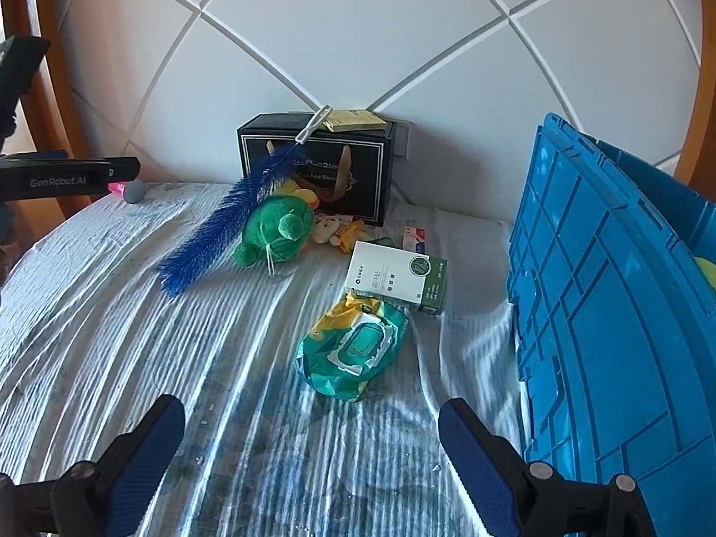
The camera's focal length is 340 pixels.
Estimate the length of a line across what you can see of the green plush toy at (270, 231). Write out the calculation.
True span ~ 9.6 cm
Edge pixels: (248, 220), (301, 248)
Apparent span = sqrt((301 - 248)**2 + (248 - 220)**2) = 60 px
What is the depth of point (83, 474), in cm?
6.9
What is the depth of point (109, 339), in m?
0.475
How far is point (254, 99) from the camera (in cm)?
63.0
